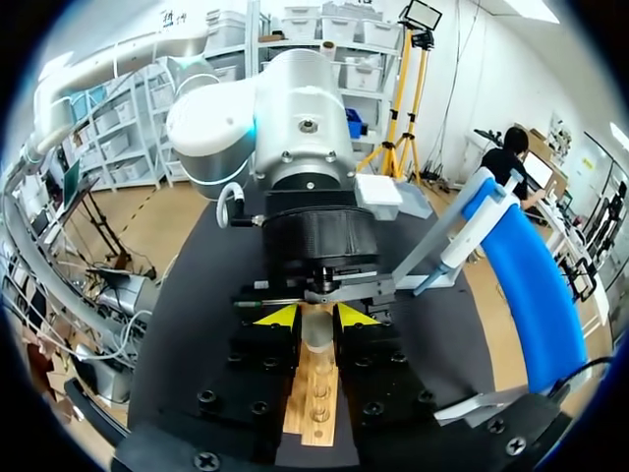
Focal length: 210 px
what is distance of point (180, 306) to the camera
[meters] About 0.325 m.
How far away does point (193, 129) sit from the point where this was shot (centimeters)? Somewhere near 16.0 cm.
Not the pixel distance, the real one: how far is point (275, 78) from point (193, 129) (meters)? I get 0.100 m.
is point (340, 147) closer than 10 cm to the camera no
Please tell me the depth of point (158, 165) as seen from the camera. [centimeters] It's about 195.2 cm away.
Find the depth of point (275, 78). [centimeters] Estimated at 17.3 cm.
